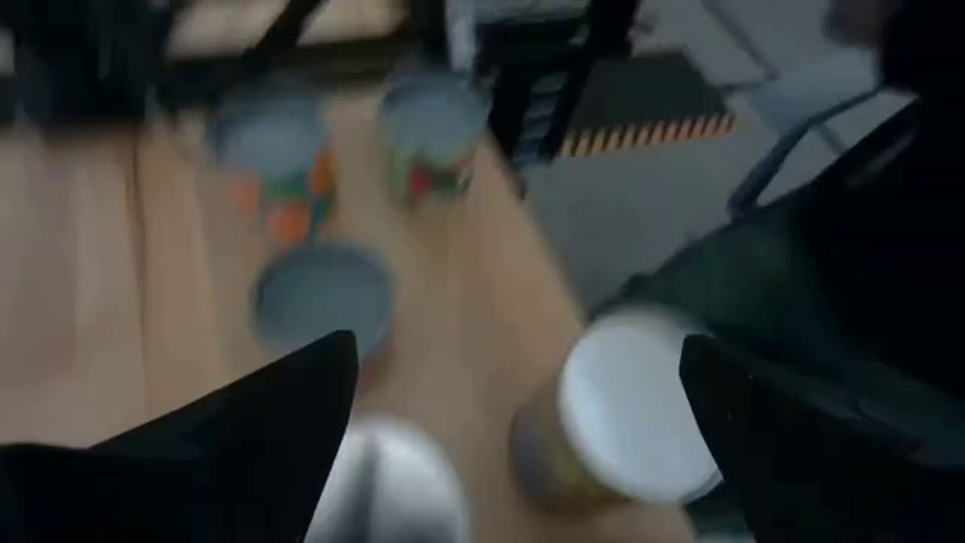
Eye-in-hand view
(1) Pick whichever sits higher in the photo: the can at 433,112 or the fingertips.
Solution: In the photo, the can at 433,112 appears higher than the fingertips.
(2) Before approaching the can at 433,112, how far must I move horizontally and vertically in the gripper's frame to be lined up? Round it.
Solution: Shift 2 inches left and 2 inches up.
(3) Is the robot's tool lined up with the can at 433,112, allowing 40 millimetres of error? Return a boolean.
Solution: false
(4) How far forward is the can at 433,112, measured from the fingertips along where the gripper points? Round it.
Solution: Around 8 inches to go.
